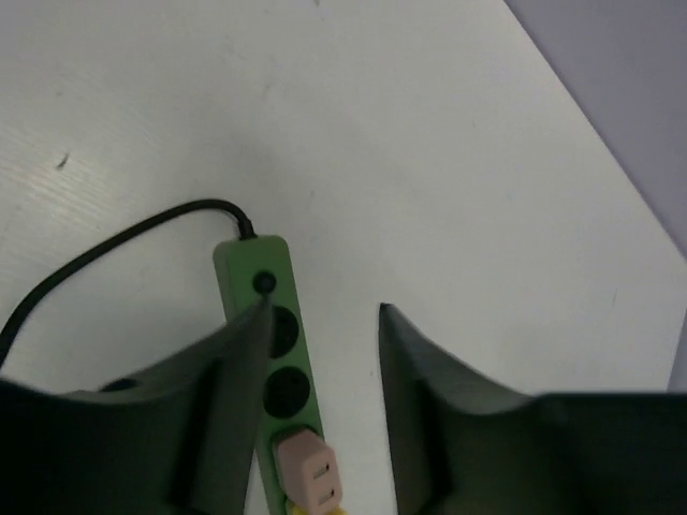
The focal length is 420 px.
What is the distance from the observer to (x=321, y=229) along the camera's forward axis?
33.9 cm

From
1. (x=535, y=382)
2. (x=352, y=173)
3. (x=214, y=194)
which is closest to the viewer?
(x=214, y=194)

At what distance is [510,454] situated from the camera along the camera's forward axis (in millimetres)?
32

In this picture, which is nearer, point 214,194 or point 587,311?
point 214,194

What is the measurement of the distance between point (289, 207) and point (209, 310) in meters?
0.10

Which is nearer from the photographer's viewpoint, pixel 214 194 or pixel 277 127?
pixel 214 194

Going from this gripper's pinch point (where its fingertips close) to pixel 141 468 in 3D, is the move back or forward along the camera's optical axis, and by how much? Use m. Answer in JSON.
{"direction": "back", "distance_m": 0.094}

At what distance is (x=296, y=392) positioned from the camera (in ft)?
0.98

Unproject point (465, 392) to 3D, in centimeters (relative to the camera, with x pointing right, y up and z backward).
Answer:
(2.2, -2.3, -7.3)

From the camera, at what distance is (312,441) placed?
27.7 cm

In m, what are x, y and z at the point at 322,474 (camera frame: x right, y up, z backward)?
(-0.012, -0.133, -0.258)

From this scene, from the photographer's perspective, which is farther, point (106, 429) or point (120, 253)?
point (120, 253)

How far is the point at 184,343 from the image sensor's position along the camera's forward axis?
286mm

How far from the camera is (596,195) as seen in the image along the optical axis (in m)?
0.56

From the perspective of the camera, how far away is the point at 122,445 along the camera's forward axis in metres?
0.05

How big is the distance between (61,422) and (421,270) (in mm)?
373

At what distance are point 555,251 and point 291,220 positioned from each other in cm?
35.5

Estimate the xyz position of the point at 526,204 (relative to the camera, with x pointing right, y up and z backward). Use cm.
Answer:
(21.1, 6.4, -47.8)

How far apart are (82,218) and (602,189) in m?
0.60

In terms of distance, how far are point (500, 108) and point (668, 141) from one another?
0.779ft

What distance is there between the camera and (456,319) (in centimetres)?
42.5

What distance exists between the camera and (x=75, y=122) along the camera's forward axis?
9.77 inches

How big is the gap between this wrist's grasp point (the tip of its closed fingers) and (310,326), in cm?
19.2

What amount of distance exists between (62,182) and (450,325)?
34.3 cm

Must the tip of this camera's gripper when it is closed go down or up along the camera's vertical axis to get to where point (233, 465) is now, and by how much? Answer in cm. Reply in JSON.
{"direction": "down", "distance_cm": 2.3}

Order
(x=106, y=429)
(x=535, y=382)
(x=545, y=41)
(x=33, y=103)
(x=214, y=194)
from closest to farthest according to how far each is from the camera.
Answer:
(x=106, y=429), (x=33, y=103), (x=214, y=194), (x=545, y=41), (x=535, y=382)

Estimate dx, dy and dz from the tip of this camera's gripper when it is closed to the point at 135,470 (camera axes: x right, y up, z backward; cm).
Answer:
(-2.1, -0.9, 9.6)
